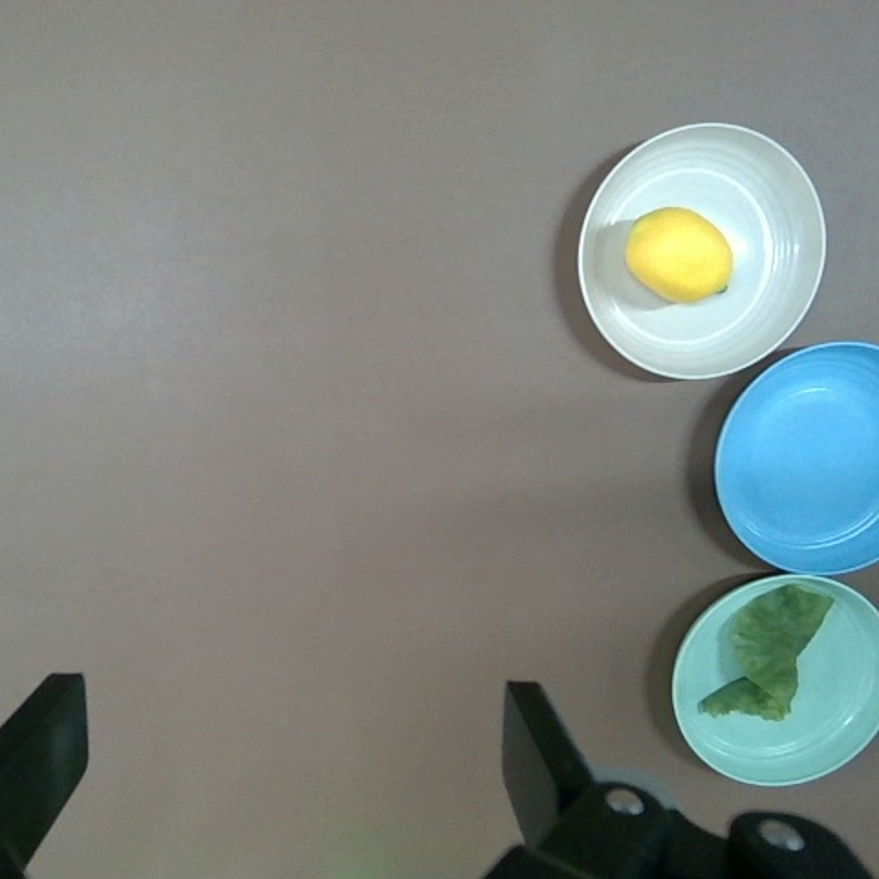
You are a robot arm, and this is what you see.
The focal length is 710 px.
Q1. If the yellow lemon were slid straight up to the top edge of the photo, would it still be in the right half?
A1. yes

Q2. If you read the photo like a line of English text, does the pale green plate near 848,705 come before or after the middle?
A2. after

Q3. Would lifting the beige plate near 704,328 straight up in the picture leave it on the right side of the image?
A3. yes

